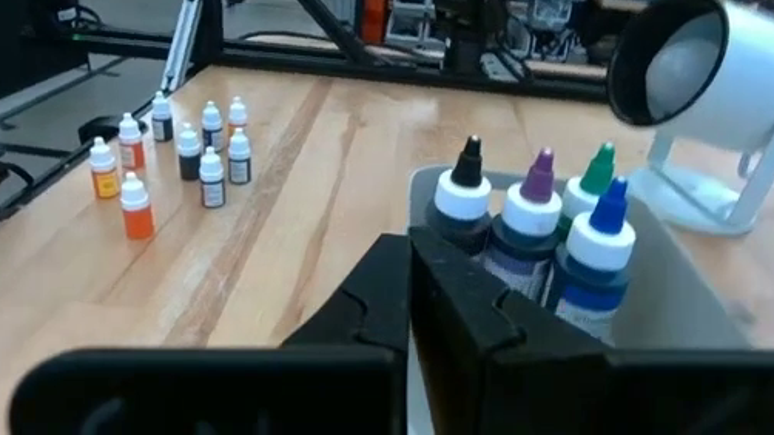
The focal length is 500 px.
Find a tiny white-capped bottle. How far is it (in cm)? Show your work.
Location: (241, 170)
Opposite edges: (239, 128), (239, 184)
Span in pixels = 184 - 128 = 56 px
Actual span ≈ 4.7 cm
Depth = focal length · actual span / span in pixels = 500 · 4.7 / 56 = 42.0 cm
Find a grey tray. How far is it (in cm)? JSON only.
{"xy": [673, 316], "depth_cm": 24.4}
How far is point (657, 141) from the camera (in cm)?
47.7
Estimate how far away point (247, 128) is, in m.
0.531
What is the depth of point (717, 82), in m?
0.336
